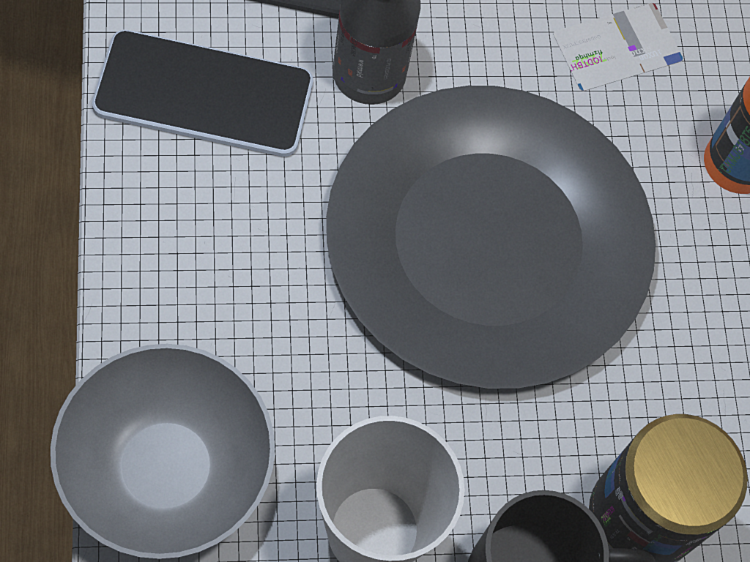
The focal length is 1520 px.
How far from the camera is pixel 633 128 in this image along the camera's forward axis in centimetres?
111.6

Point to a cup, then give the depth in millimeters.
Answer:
(388, 490), 990 millimeters

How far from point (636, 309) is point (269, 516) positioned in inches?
11.32

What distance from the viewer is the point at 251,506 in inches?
37.00

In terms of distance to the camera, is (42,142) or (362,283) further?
(42,142)

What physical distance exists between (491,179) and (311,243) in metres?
0.138

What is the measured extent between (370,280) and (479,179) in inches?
4.54

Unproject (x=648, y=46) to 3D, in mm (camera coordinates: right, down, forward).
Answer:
(206, -176, 1144)

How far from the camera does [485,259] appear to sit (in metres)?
1.061

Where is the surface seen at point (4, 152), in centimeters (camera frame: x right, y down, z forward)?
(-45.1, -15.6, 185.0)

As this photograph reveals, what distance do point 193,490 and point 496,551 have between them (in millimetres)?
200

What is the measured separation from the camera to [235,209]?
1.063 meters

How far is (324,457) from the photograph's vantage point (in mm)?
885

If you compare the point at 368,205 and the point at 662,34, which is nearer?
the point at 368,205

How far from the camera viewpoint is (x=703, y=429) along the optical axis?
0.914 meters

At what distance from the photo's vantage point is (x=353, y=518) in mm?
982

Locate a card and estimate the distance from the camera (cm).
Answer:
[617, 46], 114.1 cm

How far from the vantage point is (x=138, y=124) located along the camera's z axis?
1.078m

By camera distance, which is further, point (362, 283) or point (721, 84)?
point (721, 84)
